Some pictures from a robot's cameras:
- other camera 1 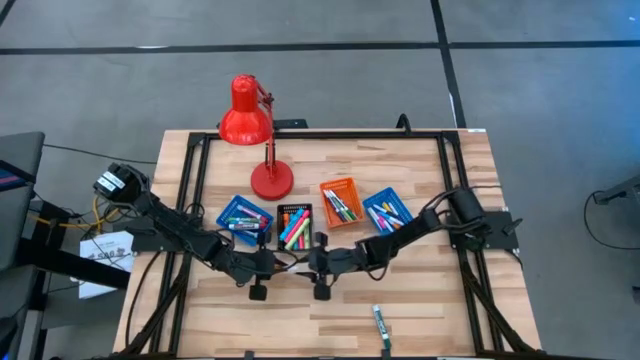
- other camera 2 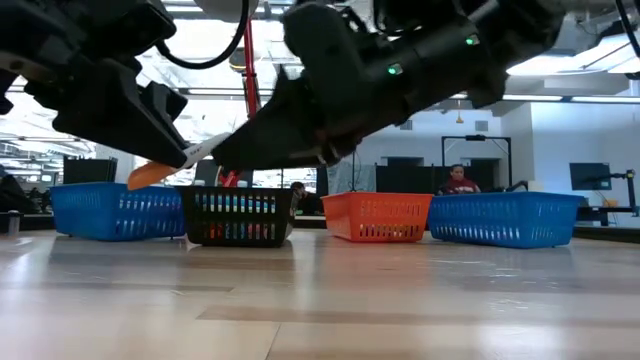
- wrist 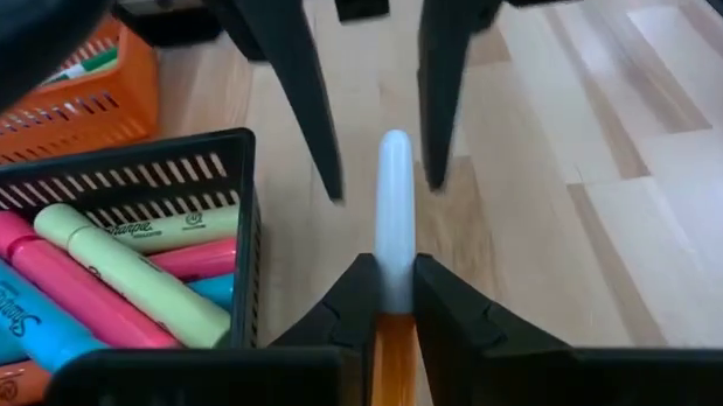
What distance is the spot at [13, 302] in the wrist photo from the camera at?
14 cm

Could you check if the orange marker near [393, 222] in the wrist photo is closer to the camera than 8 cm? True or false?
false

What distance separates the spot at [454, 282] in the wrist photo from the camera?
8 cm

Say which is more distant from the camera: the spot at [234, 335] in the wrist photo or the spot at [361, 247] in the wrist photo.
the spot at [361, 247] in the wrist photo

